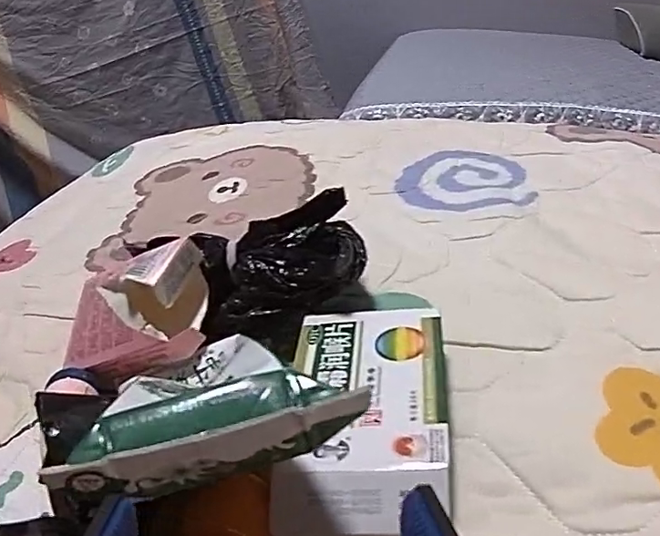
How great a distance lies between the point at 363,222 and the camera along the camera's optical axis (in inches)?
15.66

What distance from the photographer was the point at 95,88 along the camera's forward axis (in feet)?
5.24

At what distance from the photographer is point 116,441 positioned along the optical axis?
0.442 ft

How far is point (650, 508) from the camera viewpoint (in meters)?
0.17

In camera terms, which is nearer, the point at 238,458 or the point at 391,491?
the point at 238,458

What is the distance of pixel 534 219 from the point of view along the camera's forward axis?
35.9 centimetres

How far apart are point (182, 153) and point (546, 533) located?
0.55 metres

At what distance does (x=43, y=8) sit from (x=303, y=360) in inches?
68.74

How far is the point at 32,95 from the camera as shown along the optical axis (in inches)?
64.38

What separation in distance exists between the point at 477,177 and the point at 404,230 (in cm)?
9.3

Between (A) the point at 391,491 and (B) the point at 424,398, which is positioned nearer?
(A) the point at 391,491

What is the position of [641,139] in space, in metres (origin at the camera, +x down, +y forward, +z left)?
(-0.128, 0.452, -0.287)

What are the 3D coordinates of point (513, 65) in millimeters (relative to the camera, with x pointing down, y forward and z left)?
(-520, 1297, -464)

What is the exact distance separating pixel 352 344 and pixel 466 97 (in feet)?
3.08

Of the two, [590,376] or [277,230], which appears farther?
[277,230]

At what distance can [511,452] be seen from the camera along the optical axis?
208 mm

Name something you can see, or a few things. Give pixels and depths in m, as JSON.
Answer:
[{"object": "green carton", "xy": [213, 424], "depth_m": 0.137}]

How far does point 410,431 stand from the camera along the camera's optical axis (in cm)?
19.9
